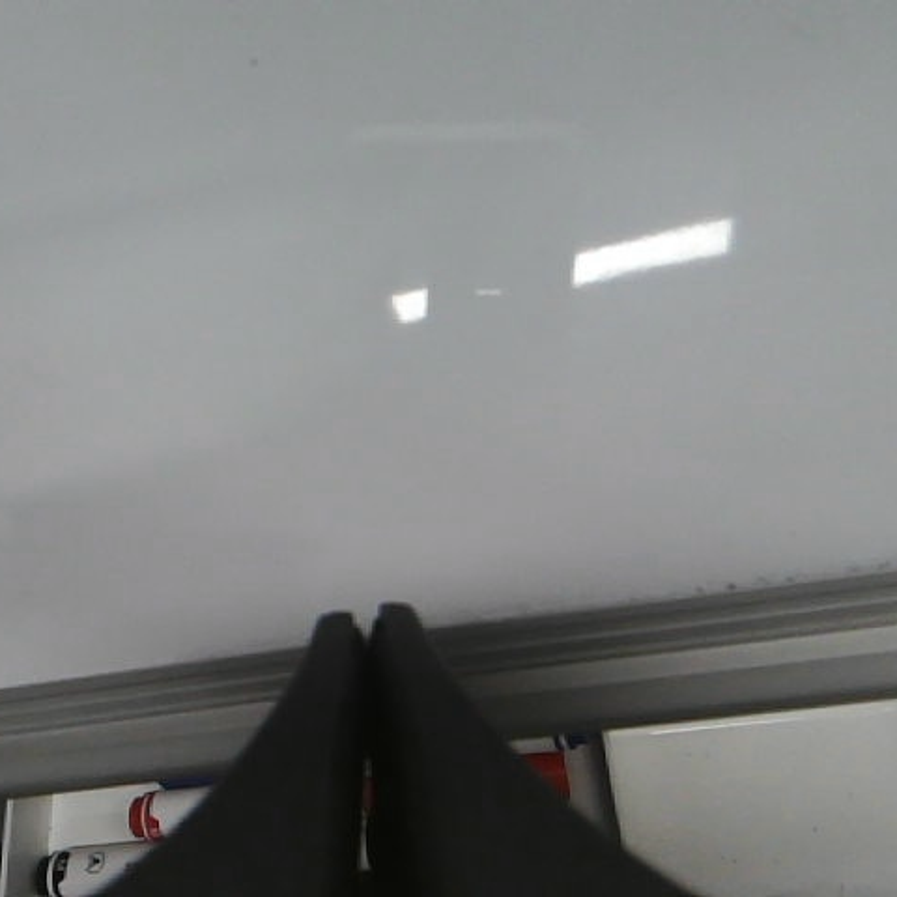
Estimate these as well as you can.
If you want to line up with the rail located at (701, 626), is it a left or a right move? right
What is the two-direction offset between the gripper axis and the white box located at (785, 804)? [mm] right by 137mm, down by 150mm
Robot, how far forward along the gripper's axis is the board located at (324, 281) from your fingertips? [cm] approx. 5.2cm
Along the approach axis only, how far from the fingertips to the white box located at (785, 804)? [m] approx. 0.138m
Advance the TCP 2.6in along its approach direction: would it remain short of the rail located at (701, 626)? no
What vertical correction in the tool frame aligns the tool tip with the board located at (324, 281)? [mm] up by 41mm
